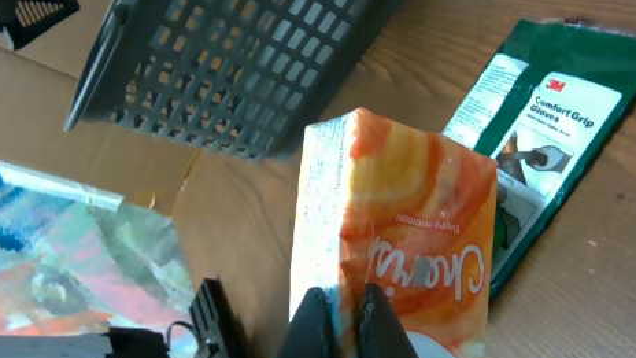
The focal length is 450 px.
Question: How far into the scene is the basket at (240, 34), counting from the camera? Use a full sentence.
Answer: The basket at (240, 34) lies at roughly 50.2 cm from the camera.

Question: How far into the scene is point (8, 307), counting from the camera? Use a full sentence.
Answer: Point (8, 307) lies at roughly 98.5 cm from the camera.

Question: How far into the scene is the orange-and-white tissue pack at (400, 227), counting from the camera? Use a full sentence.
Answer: The orange-and-white tissue pack at (400, 227) lies at roughly 10.7 cm from the camera.

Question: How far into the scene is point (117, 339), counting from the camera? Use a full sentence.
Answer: Point (117, 339) lies at roughly 47.3 cm from the camera.

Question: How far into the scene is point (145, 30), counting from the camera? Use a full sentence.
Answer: Point (145, 30) lies at roughly 45.7 cm from the camera.

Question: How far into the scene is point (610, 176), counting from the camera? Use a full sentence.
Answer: Point (610, 176) lies at roughly 28.8 cm from the camera.

